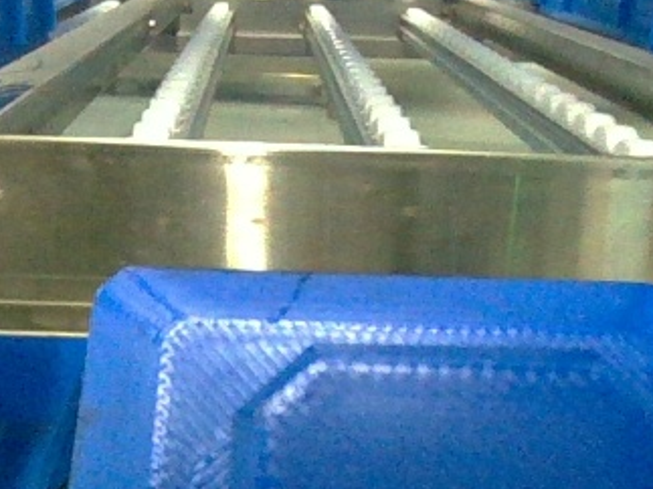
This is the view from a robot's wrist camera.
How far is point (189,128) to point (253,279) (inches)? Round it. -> 18
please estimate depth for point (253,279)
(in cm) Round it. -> 7
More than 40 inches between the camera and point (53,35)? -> no
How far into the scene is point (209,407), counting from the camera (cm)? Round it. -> 6
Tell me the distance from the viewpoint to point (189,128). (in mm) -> 527
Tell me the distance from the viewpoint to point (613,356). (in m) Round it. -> 0.07
